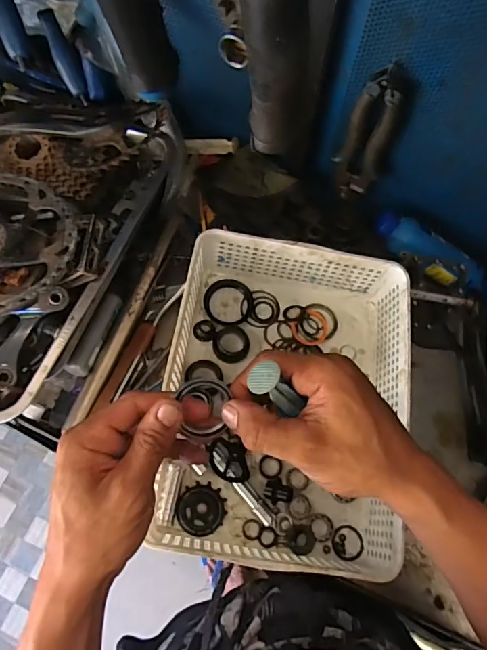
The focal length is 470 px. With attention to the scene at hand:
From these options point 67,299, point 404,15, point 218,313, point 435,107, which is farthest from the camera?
point 218,313

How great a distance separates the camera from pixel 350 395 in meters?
0.28

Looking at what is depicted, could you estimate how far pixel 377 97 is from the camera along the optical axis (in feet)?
1.47

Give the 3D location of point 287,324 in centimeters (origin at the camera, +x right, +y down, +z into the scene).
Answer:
(5.5, 0.0, 58.0)

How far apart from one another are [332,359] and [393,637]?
0.40 meters

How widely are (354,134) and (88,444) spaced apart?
1.325 ft

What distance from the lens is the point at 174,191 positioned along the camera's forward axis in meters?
0.61

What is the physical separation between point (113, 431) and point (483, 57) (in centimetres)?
41.3

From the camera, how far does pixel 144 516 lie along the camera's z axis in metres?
0.29

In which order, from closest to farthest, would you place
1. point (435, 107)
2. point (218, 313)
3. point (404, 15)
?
point (404, 15) < point (435, 107) < point (218, 313)

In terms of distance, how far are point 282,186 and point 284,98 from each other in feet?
1.17

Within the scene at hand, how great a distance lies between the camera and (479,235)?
58.3 cm

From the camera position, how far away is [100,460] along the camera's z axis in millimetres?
290

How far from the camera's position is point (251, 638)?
44.0 cm

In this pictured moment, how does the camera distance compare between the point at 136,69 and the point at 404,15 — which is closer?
the point at 136,69

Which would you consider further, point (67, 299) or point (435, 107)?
point (67, 299)

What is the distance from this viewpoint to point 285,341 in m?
0.58

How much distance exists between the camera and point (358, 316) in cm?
59.8

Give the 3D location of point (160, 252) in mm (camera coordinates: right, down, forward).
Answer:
(-104, -91, 592)

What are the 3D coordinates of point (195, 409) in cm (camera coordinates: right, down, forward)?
(-3.2, 5.6, 31.0)

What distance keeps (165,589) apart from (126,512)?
104.2cm

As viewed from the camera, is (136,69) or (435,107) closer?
(136,69)

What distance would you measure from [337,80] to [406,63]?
0.07 m
